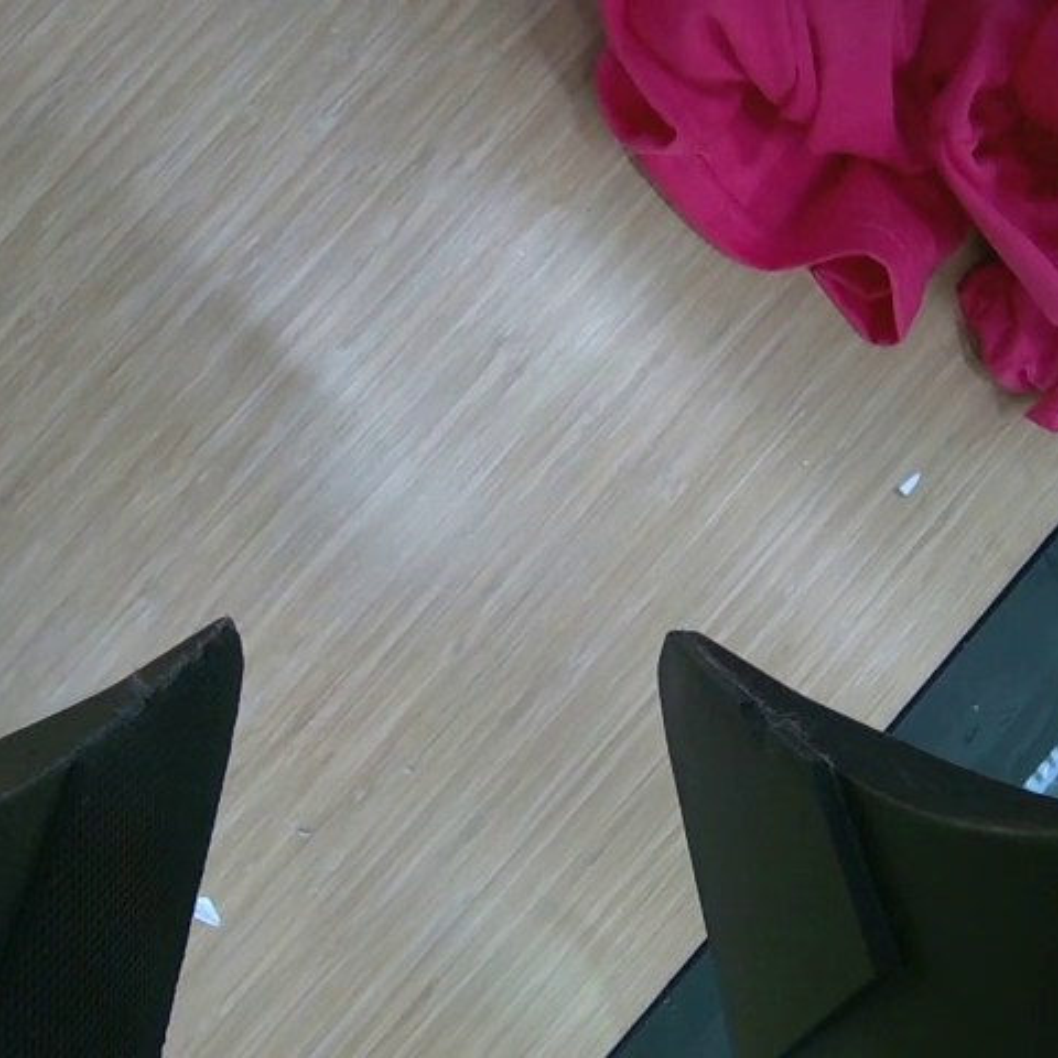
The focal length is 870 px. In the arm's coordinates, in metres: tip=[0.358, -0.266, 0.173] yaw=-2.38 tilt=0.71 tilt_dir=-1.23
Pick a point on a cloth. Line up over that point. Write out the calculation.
Cloth: at (834, 137)
Going straight down, the gripper lands at: (303, 484)
Offset right in the picture ≈ 0.175 m
Offset up in the picture ≈ 0.117 m
Picture right, in the arm's axes = (cos(yaw), sin(yaw)) = (cos(-2.38), sin(-2.38)) = (-0.724, -0.690)
Picture up, in the arm's axes = (-sin(yaw), cos(yaw)) = (0.690, -0.724)
Move = offset right × picture right + offset up × picture up = 0.175 × (-0.724, -0.690) + 0.117 × (0.690, -0.724) = (-0.046, -0.205) m
New position = tip + move = (0.358, -0.266) + (-0.046, -0.205) = (0.312, -0.471) m
Distance to move = √((-0.046)² + (-0.205)²) = 0.210 m
Lined up before moving (within 0.02 m)? 0.210 ≥ 0.02, so no
